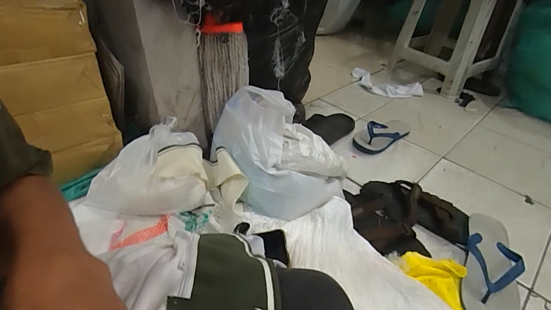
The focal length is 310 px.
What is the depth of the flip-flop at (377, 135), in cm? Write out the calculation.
Edge pixels: (357, 150), (401, 121)
True size ~ 16.8 cm
Size in the image = sqrt((401 - 357)**2 + (150 - 121)**2) = 53 px
Depth = focal length * true size / size in the image = 310 * 16.8 / 53 = 98.3 cm
